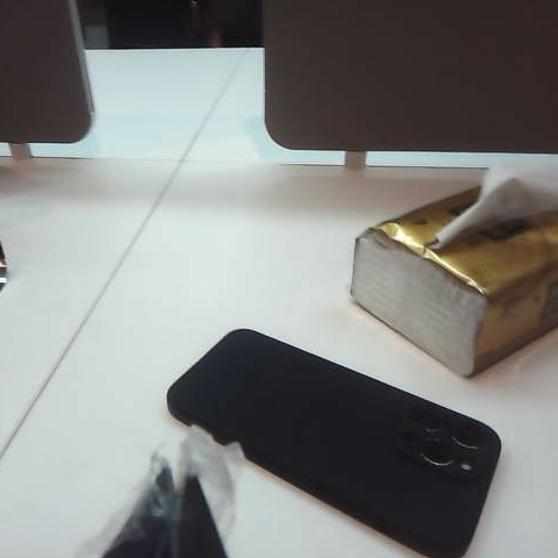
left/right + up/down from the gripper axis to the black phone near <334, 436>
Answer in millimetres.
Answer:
right: 61, then down: 116
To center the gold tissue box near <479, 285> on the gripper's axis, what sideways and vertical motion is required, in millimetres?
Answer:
right: 143, then down: 61
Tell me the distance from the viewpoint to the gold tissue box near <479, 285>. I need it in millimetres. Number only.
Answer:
284
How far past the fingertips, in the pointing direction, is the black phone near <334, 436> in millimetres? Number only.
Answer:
129
